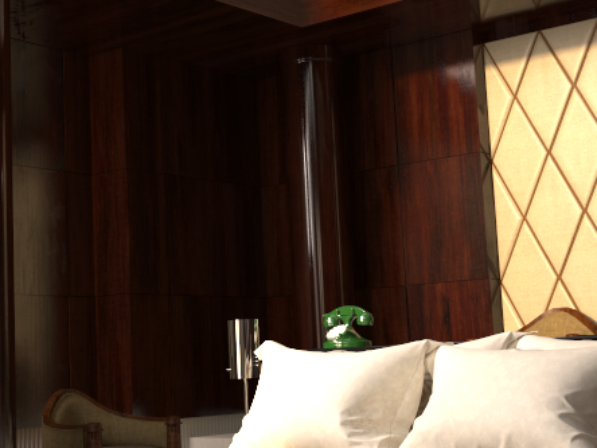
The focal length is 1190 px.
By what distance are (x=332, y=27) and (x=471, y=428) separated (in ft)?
11.5

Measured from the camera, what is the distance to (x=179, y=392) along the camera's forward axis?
5.89 m

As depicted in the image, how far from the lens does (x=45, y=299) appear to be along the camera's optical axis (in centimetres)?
557

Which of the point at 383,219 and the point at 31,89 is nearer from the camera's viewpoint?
the point at 31,89

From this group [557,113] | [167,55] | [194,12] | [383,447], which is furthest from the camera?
[167,55]

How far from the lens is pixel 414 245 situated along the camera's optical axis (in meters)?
5.99

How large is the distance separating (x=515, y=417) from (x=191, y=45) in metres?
3.78

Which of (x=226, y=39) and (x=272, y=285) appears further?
(x=272, y=285)

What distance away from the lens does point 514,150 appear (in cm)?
581

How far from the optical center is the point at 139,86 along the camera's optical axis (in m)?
5.90

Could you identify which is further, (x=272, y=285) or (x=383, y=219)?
(x=272, y=285)

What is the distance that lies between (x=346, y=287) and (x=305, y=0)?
1409 millimetres

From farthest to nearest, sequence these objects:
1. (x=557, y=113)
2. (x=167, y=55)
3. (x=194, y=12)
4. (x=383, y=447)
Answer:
1. (x=167, y=55)
2. (x=557, y=113)
3. (x=194, y=12)
4. (x=383, y=447)

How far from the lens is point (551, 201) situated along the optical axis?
5672 mm

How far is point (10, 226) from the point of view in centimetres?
427

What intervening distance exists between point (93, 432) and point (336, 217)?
185 centimetres

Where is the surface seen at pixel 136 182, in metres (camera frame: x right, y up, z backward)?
(-0.79, 0.20, -5.80)

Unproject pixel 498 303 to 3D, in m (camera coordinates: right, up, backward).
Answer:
(0.94, -0.38, -5.77)

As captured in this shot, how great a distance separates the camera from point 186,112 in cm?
616

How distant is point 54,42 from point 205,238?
4.21ft

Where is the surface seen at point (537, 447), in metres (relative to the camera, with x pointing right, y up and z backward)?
(0.47, -0.44, -2.41)

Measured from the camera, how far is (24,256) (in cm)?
549

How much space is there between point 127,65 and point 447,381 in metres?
3.61
